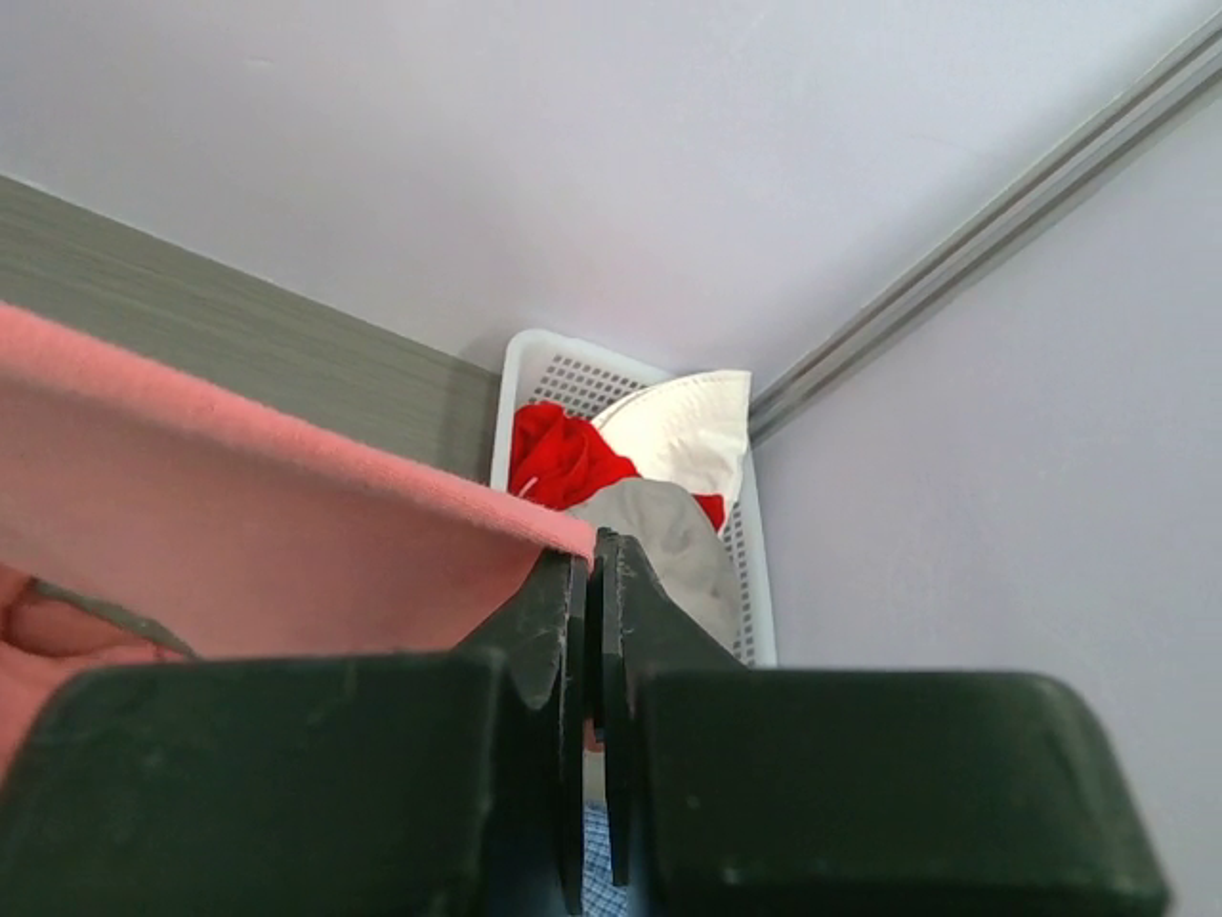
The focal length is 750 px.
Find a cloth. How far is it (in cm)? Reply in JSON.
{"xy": [680, 428], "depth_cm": 73.0}
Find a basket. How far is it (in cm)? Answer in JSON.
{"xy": [575, 373], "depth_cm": 71.4}
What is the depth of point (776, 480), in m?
0.733
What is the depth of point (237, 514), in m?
0.140
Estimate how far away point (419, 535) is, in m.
0.138
